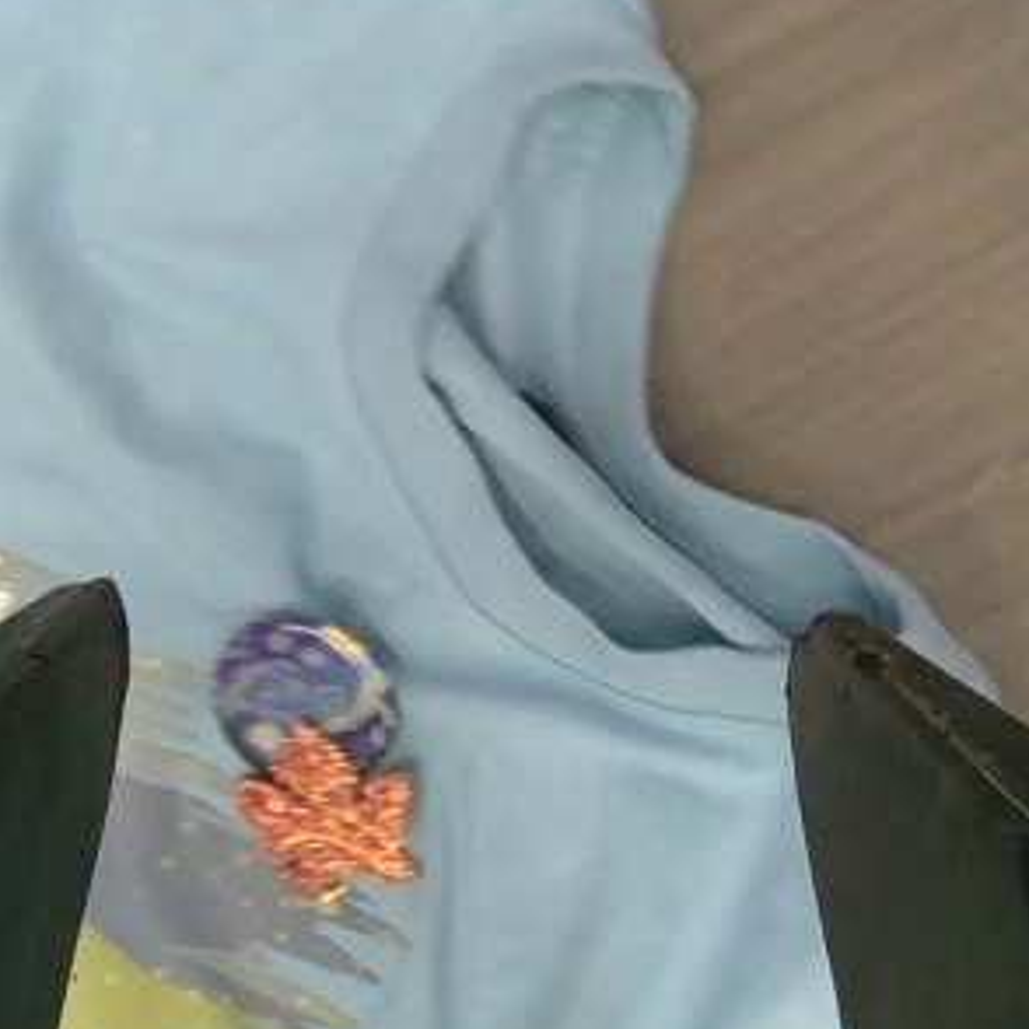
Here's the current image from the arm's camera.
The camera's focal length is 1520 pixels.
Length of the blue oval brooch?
65 mm
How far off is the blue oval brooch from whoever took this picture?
342 mm
